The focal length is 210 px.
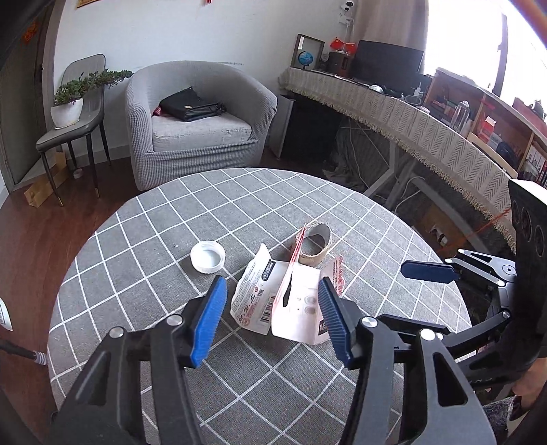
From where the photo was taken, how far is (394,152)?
90.3 centimetres

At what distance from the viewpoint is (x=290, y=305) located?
0.154 m

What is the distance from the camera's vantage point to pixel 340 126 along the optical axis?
1.488 metres

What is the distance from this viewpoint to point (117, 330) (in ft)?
0.198

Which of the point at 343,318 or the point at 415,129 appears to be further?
the point at 415,129

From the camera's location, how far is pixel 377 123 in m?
0.769

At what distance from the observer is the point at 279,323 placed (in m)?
0.140

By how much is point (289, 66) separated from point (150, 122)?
3.816ft

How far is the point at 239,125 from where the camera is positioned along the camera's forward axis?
36.53 inches

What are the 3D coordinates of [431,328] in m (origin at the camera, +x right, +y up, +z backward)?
(0.098, -0.062, -0.089)

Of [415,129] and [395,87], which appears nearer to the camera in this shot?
[415,129]

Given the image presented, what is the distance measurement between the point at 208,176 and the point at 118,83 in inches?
51.97

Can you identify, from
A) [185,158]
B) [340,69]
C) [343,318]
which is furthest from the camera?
[340,69]

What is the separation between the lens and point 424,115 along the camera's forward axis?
21.76 inches

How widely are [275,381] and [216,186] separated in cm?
23.2

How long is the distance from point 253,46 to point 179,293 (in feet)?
5.169

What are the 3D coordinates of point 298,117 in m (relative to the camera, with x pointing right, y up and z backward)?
(0.184, 0.759, -1.316)
